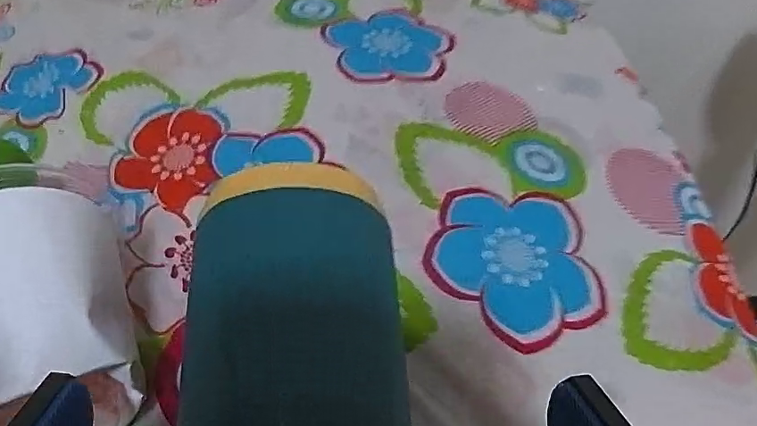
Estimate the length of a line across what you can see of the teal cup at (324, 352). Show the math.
True size ≈ 6.2 cm
Edge pixels: (182, 352), (406, 352)
Apparent size = 406 - 182 = 224 px
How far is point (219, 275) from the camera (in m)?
0.155
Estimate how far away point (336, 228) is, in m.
0.162
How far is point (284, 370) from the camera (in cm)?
13.1
